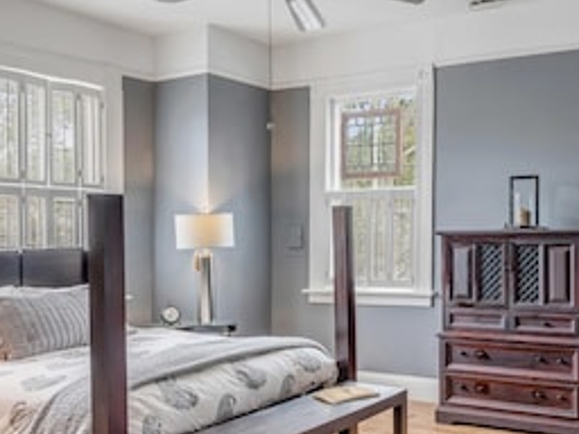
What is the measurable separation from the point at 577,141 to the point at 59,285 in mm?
3628

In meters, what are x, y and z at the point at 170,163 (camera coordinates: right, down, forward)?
(-0.89, -0.42, 5.96)

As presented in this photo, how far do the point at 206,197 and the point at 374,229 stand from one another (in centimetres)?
131

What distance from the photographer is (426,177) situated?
5357mm

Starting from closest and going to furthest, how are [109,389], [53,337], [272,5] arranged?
1. [109,389]
2. [53,337]
3. [272,5]

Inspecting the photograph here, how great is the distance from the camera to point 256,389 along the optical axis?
3.52 meters

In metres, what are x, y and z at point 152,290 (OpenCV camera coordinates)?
(-1.04, 0.58, 6.02)

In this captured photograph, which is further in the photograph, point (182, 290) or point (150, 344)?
point (182, 290)

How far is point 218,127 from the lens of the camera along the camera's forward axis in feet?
18.9

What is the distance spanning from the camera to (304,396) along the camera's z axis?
3712 mm

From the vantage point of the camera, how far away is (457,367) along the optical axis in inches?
187

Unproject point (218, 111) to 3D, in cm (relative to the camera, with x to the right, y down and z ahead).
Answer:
(-52, -82, 579)

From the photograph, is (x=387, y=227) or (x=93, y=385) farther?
(x=387, y=227)

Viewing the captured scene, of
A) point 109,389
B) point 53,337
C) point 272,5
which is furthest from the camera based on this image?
point 272,5

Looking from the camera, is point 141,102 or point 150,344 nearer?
point 150,344

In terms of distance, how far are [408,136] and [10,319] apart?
3008 mm

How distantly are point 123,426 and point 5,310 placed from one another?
1.53 m

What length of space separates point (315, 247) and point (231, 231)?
897 mm

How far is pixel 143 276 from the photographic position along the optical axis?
19.6 feet

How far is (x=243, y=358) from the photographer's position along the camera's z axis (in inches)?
146

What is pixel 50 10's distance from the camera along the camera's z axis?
537 centimetres

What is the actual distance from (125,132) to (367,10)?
209cm

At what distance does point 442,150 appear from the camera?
5.29 m
